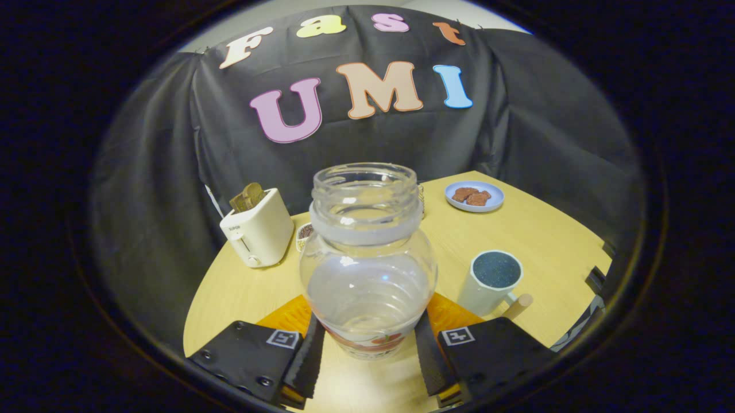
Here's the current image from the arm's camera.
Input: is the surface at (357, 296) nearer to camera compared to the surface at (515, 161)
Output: Yes.
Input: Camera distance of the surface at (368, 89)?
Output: 0.595 meters.
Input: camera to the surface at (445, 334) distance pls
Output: 0.066 meters.
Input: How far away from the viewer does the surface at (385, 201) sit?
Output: 0.067 meters.
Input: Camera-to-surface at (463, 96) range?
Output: 0.661 meters.
